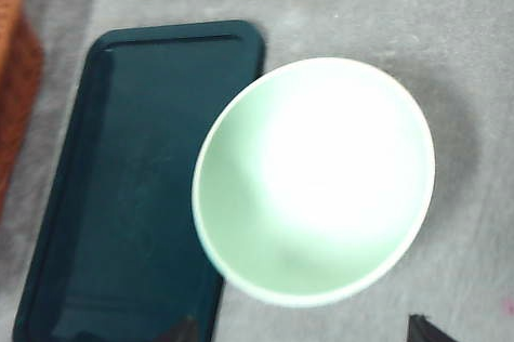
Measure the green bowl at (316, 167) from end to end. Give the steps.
True size ≈ 13.8 cm
Edges: (256, 297), (371, 66)
Size in pixels = √((371 - 256)² + (297 - 66)²) = 258 px
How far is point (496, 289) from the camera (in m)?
0.268
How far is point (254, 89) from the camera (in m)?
0.289
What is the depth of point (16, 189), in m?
0.410
